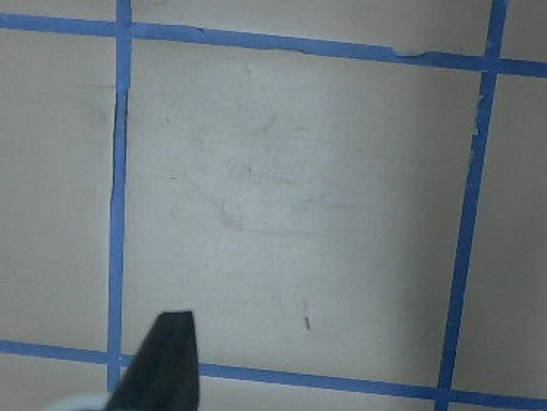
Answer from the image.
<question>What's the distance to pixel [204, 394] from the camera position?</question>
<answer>around 52.2 centimeters</answer>
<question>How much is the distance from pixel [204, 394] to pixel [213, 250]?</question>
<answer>around 11.2 centimeters</answer>
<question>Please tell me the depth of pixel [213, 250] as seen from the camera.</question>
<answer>around 48.9 centimeters</answer>
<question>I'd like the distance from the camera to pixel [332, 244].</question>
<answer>around 47.5 centimeters</answer>
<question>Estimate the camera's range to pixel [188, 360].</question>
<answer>around 14.3 centimeters</answer>
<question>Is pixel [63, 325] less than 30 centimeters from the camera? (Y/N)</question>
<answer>N</answer>
